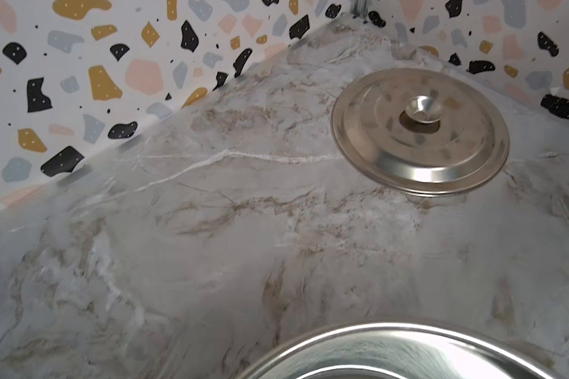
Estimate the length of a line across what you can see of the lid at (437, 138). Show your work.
Real span ≈ 26.2 cm
Edge pixels: (336, 99), (504, 164)
Span in pixels = √((504 - 336)² + (164 - 99)²) = 180 px
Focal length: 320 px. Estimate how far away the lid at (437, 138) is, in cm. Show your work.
Depth = focal length × real span / span in pixels = 320 × 26.2 / 180 = 46.6 cm
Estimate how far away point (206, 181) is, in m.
0.450
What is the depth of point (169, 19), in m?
0.459
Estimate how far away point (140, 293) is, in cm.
36.9
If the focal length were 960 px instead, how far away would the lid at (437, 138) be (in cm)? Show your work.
Depth = focal length × real span / span in pixels = 960 × 26.2 / 180 = 139.7 cm
